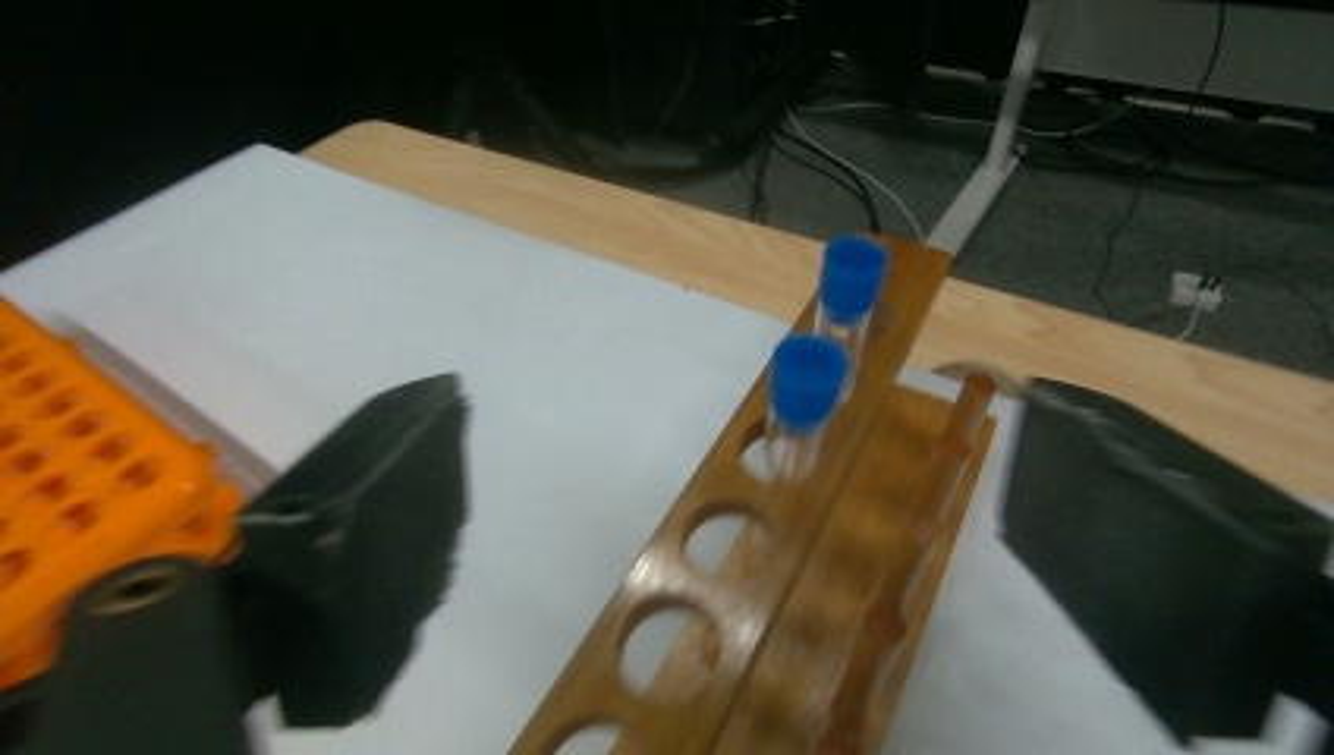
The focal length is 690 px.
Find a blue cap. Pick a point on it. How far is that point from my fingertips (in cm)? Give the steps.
Where the fingertips would meet: pixel (720, 416), depth ≈ 11.2 cm
Blue cap: pixel (797, 410), depth ≈ 15.1 cm
Forward = object depth - fingertip depth = 15.1 - 11.2 = 3.9 cm
Right of the fingertips ≈ 2.0 cm
Down from the fingertips ≈ 0.1 cm
Distance = sqrt(forward^2 + right^2 + down^2) = sqrt(3.9^2 + 2.0^2 + 0.1^2) = 4.4 cm
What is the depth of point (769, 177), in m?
1.662
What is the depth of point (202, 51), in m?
1.023
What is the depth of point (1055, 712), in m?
0.209
